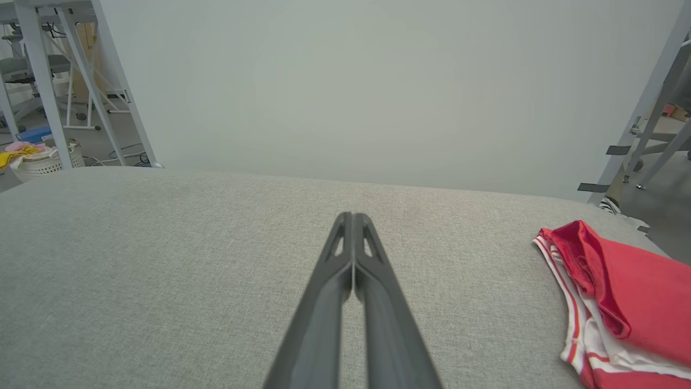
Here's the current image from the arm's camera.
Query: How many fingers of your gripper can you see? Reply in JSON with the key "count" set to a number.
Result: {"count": 2}
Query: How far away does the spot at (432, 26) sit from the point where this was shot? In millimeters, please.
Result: 513
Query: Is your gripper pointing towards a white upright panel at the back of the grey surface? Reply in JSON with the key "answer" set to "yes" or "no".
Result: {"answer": "yes"}
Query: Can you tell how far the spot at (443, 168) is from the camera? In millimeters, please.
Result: 656
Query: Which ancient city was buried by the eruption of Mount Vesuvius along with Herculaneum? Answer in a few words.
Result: Pompeii, in 79 AD
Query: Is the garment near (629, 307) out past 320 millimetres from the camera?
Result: No.
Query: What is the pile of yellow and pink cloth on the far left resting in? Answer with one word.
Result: Basket
